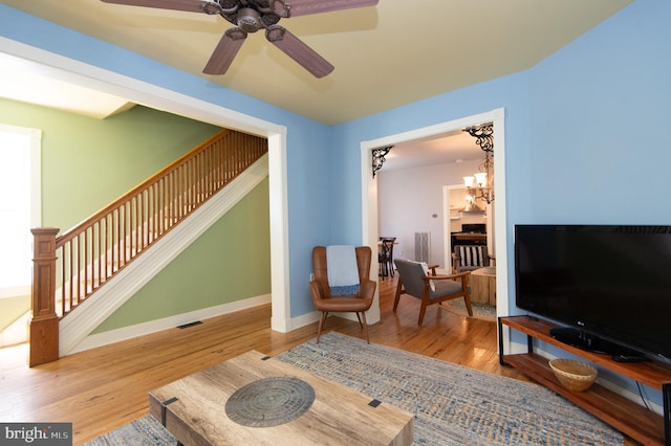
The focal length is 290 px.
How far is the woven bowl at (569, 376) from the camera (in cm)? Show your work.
Endpoints: (548, 363), (596, 379)
True size ≈ 34.5 cm
Size in pixels = √((596 − 548)² + (379 − 363)²) = 51 px
Distance = focal length × true size ÷ size in pixels = 290 × 34.5 ÷ 51 = 196.2 cm
